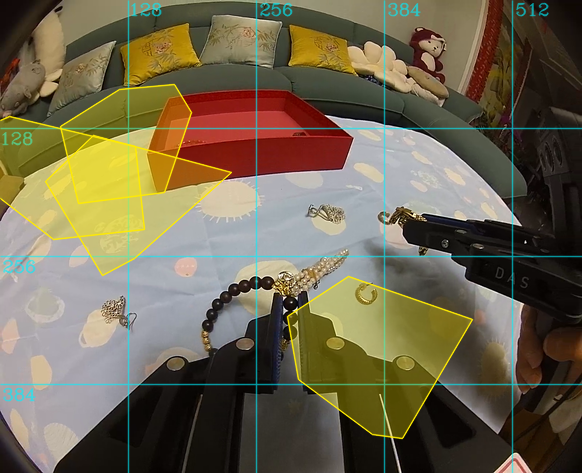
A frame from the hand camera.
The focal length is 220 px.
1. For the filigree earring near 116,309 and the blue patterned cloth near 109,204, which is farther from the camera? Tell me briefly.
The blue patterned cloth, it's more distant.
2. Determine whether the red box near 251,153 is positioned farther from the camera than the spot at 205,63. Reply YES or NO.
NO
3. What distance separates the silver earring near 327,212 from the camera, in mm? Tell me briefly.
Depth: 226 millimeters.
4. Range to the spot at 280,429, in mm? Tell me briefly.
Estimated at 101 millimeters.
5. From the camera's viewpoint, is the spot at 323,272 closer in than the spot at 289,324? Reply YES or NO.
NO
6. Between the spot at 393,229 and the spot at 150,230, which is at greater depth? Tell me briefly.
the spot at 393,229
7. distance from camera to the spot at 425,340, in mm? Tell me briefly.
It's about 150 millimeters away.
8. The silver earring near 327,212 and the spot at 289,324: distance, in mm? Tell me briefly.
Looks like 138 millimeters.
